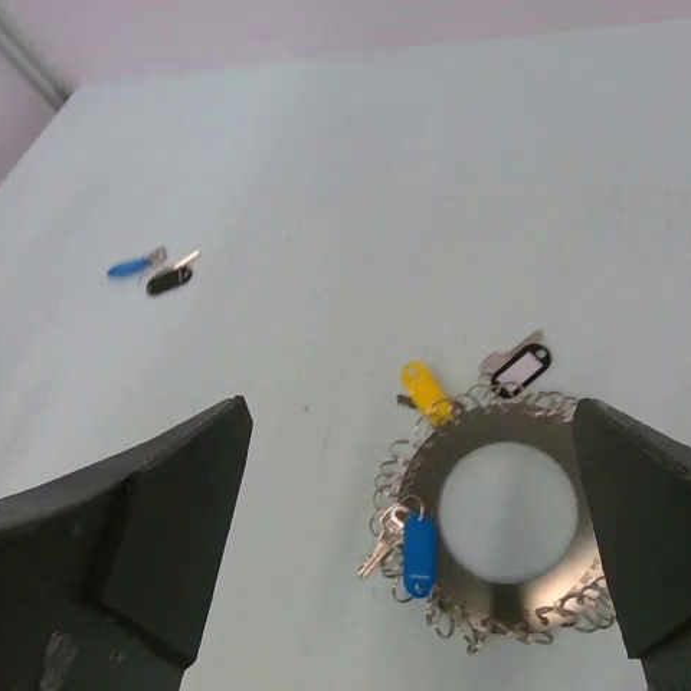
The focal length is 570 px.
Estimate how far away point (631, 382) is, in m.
0.363
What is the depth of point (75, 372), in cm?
51.8
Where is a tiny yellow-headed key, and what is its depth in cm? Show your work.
Pixel: (419, 382)
Edges: (406, 364), (445, 421)
Span in the image = √((445 - 406)² + (421 - 364)²) = 69 px
Real span ≈ 4.9 cm
Distance from the camera = focal length · real span / span in the image = 570 · 4.9 / 69 = 40.5 cm
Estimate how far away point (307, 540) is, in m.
0.372
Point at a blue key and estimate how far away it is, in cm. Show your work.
Pixel: (419, 539)
Edges: (420, 516), (420, 598)
Span in the image = 598 - 516 = 82 px
Real span ≈ 4.6 cm
Distance from the camera = focal length · real span / span in the image = 570 · 4.6 / 82 = 32.0 cm
